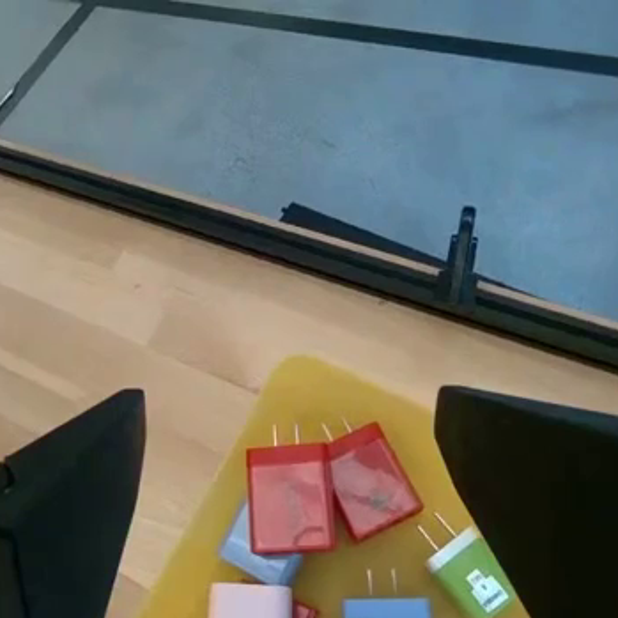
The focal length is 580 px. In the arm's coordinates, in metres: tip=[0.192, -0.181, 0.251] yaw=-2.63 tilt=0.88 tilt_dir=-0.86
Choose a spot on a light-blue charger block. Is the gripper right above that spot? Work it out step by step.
Light-blue charger block: pixel (271, 569)
Where the gripper would land: (363, 561)
Offset right in the picture: about -0.048 m
Offset up in the picture: about -0.006 m
Picture right, in the arm's axes = (cos(yaw), sin(yaw)) = (cos(-2.63), sin(-2.63)) = (-0.872, -0.490)
Picture up, in the arm's axes = (-sin(yaw), cos(yaw)) = (0.490, -0.872)
Move = offset right * picture right + offset up * picture up = -0.048 * (-0.872, -0.490) + (-0.006) * (0.490, -0.872) = (0.039, 0.029) m
Goal = tip + move = (0.192, -0.181) + (0.039, 0.029) = (0.231, -0.152) m
Distance to move = sqrt(0.039^2 + 0.029^2) = 0.049 m
Lined up (within 0.02 m)? 0.049 >= 0.02, so no
